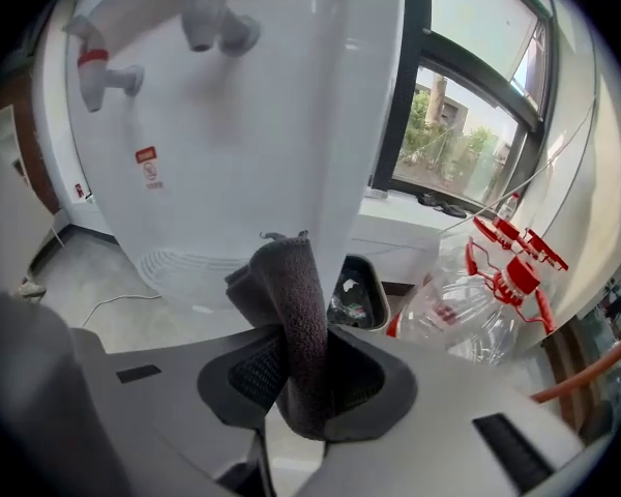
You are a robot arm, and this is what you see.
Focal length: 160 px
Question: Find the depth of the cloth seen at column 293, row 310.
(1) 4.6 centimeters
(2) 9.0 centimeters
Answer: 2

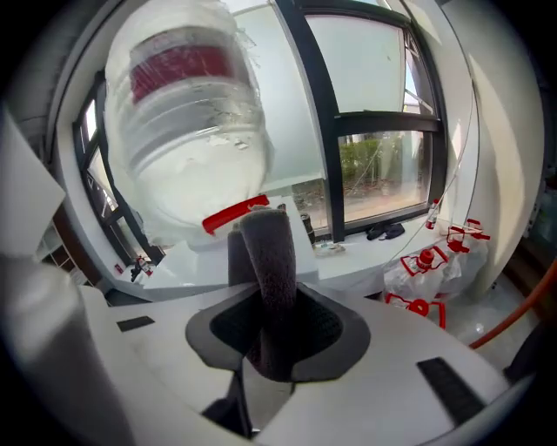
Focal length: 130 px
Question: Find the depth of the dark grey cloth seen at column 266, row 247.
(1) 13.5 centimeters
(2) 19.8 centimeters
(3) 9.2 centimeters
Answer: 3

